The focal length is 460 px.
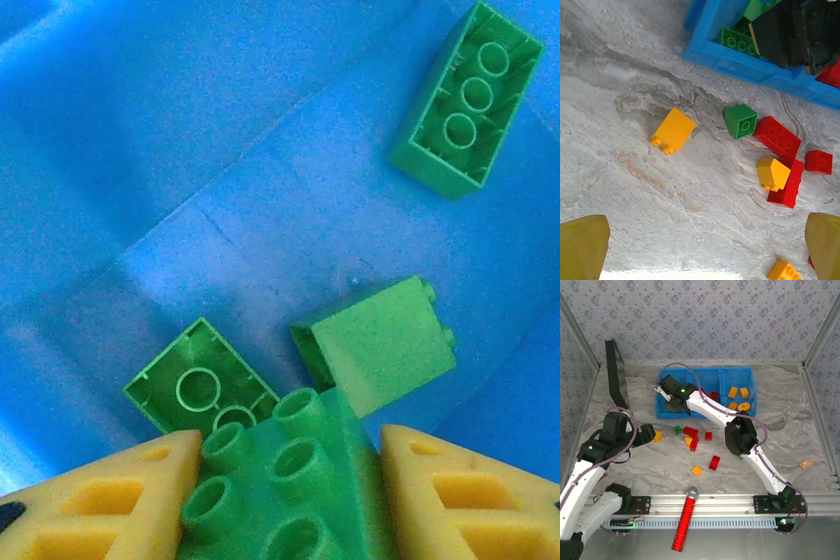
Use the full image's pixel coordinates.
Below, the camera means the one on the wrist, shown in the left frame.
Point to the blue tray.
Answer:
(201, 175)

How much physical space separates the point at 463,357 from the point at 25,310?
0.496 ft

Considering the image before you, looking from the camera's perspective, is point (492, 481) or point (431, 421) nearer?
point (492, 481)

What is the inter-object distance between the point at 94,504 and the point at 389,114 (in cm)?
16.3

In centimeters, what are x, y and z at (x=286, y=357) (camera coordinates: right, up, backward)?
(0.2, -2.8, -16.3)

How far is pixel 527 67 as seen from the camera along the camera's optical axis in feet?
0.544

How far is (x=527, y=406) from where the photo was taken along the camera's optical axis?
0.486 feet

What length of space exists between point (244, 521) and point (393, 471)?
1.01 inches

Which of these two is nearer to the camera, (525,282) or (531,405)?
(531,405)

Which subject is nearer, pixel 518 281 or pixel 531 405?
pixel 531 405

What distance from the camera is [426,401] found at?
0.559 ft

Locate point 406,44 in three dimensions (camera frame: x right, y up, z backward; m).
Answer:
(0.051, 0.094, -0.181)

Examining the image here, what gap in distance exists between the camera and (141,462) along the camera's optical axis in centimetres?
7.7

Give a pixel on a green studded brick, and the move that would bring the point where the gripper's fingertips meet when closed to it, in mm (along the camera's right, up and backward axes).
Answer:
(300, 478), offset (1, 8, 30)

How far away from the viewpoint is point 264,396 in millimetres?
143

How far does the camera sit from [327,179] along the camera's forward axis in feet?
0.560

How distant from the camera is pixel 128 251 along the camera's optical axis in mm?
155

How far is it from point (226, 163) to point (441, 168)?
7.4cm

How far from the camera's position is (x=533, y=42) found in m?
0.164
